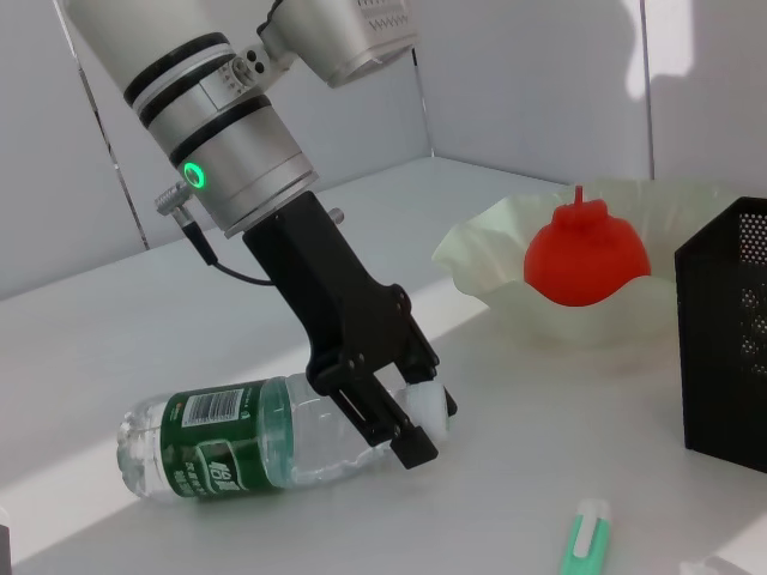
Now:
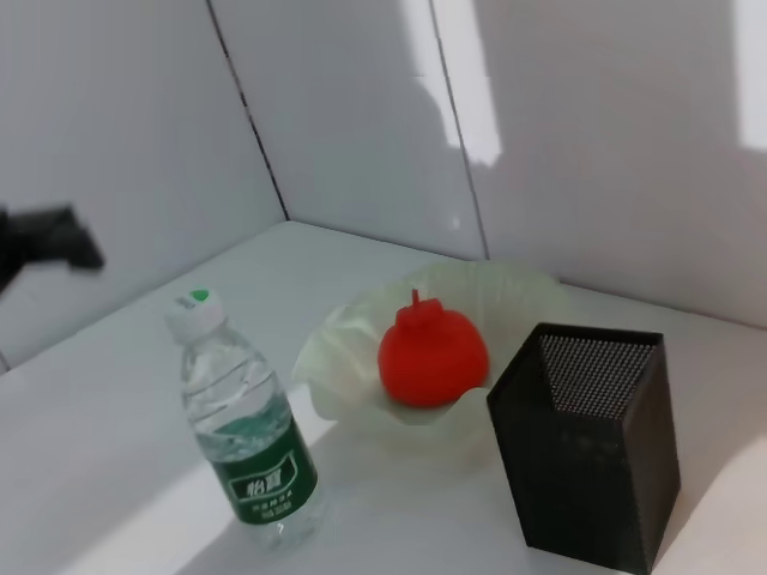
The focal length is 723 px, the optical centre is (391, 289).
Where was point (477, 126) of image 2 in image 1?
[671, 34]
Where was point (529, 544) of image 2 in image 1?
[688, 445]
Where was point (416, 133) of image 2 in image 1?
[596, 47]
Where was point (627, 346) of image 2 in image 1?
out of view
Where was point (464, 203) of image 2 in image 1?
[637, 128]
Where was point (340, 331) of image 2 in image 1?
[485, 231]
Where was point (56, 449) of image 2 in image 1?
[183, 315]
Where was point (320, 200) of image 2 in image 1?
[471, 132]
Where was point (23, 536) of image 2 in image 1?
[140, 379]
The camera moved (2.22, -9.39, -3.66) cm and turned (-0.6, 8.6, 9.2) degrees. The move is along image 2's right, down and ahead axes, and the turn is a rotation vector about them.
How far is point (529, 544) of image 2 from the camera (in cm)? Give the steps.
Match in image 1: (688, 445)
Lens distortion: small
Corrected for the turn = (688, 445) rotated by (0.6, -8.6, -9.2) degrees = (587, 391)
Parallax in y = 391 - 544 = -153 px
Pixels from centre = 391 - 289 = 102 px
Depth = (focal length * move down - pixels from centre * move ahead) / parallax = (723 * (-9.39) - 102 * (-3.66)) / (-153) = (-6788.97 - (-373.32)) / (-153) = -6415.65 / (-153) = 41.9 cm
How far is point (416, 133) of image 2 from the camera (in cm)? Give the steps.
Match in image 1: (596, 47)
Lens distortion: small
Corrected for the turn = (596, 47) rotated by (0.6, -8.6, -9.2) degrees = (443, 25)
Parallax in y = 25 - 133 = -108 px
Pixels from centre = 25 - 289 = -264 px
Depth = (focal length * move down - pixels from centre * move ahead) / parallax = (723 * (-9.39) - (-264) * (-3.66)) / (-108) = (-6788.97 - 966.24) / (-108) = -7755.21 / (-108) = 71.8 cm
